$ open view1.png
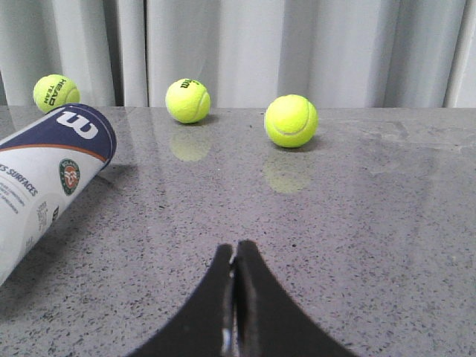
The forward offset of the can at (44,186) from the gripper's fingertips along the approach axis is 148 millimetres.
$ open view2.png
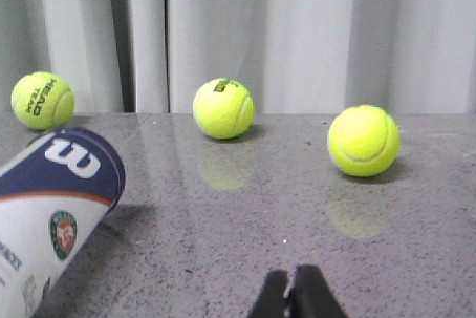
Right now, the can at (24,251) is 219 millimetres from the gripper tips.
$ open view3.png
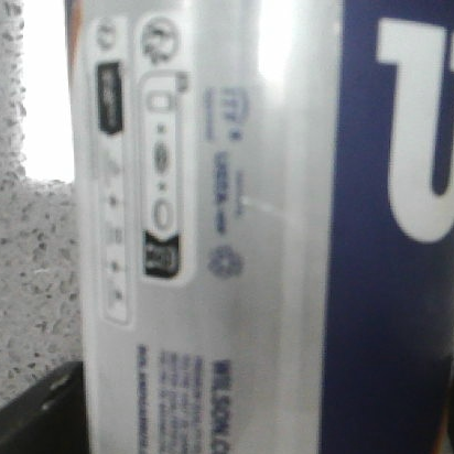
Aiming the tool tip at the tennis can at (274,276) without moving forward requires 2 millimetres left and 42 millimetres up.
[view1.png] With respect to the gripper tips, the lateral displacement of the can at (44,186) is 142 millimetres left.
